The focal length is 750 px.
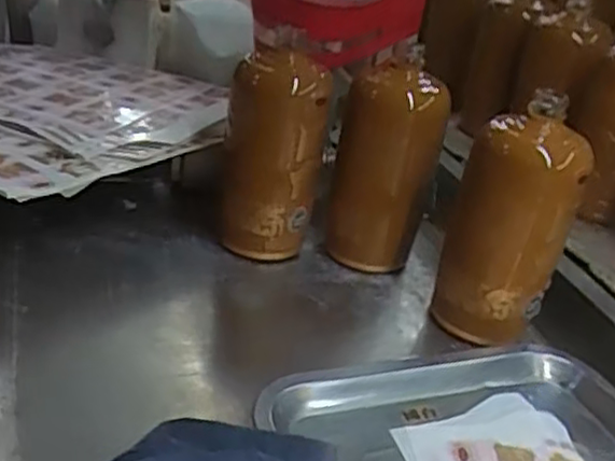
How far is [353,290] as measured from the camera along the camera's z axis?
63.3 centimetres

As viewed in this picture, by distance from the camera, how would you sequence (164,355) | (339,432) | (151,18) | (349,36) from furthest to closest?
1. (151,18)
2. (349,36)
3. (164,355)
4. (339,432)

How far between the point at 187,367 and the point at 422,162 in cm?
27.8

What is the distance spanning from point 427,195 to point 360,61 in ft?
0.530

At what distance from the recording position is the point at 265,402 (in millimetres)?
459

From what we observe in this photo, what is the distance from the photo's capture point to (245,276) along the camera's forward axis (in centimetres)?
62.4

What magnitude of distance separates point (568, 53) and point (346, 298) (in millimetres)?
395

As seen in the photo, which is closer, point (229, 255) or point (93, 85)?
point (229, 255)

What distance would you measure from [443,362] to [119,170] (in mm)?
301

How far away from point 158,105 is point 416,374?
1.299 feet

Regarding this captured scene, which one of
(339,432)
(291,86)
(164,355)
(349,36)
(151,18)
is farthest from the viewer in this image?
(151,18)

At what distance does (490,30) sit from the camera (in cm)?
91.0

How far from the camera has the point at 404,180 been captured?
65.3 centimetres

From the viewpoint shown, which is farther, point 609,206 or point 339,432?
point 609,206

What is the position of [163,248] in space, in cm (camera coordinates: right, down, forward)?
(-12.7, 1.6, 65.6)

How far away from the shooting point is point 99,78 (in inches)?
31.53

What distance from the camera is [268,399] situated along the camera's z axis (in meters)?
0.461

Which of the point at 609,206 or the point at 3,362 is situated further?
the point at 609,206

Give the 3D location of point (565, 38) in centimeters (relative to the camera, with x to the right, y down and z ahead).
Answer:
(27.7, -20.6, 81.1)

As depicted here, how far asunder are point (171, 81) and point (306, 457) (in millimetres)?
563

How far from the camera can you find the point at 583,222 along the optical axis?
76.8cm

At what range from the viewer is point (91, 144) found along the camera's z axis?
623mm

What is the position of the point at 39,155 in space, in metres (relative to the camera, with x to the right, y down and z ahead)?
(-0.214, -0.060, 0.591)
